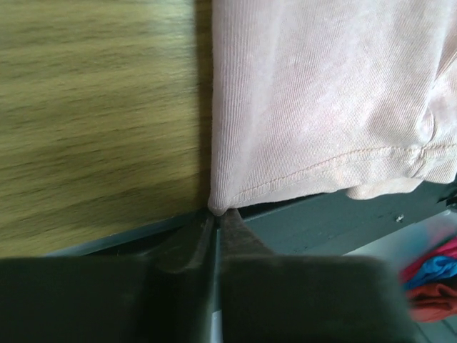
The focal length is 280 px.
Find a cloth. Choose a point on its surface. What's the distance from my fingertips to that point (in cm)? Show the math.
Where the fingertips would meet: at (219, 206), depth: about 14.9 cm
Cloth: at (437, 268), depth: about 52.9 cm
Forward = object depth - fingertip depth = 52.9 - 14.9 = 38.0 cm
Right of the fingertips: about 40.2 cm
Down from the fingertips: about 16.1 cm
Total distance = sqrt(forward^2 + right^2 + down^2) = sqrt(38.0^2 + 40.2^2 + 16.1^2) = 57.6 cm
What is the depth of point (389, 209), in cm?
24.0
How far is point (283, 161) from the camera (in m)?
0.120
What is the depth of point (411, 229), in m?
0.331
